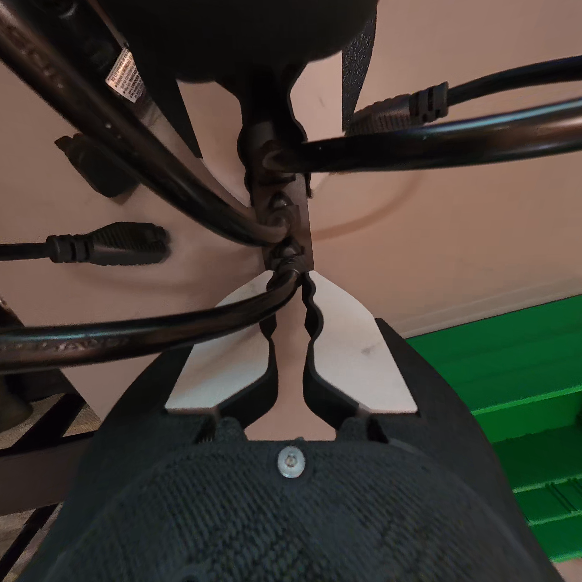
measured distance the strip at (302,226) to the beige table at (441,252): 14.0 cm
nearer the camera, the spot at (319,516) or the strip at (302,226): the spot at (319,516)
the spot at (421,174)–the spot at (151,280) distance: 24.3 cm
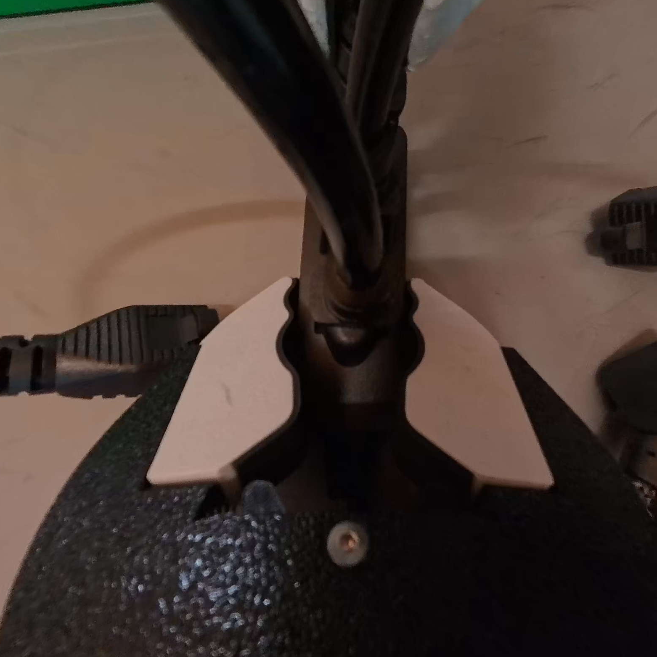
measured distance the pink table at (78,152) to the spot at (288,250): 11.3 cm
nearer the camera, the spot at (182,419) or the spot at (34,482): the spot at (182,419)
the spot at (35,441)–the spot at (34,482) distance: 1.5 cm
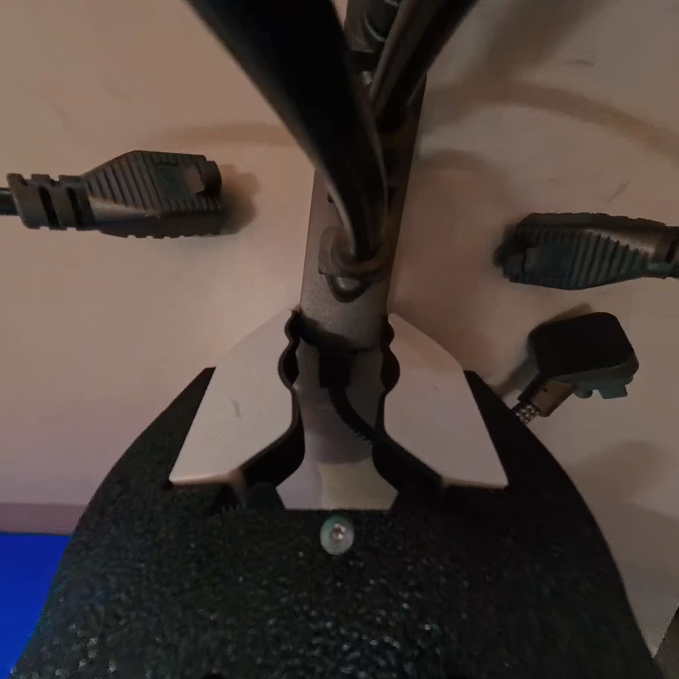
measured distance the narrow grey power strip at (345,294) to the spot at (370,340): 2.5 cm
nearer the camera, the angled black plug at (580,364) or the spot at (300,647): the spot at (300,647)
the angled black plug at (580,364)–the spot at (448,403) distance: 8.8 cm
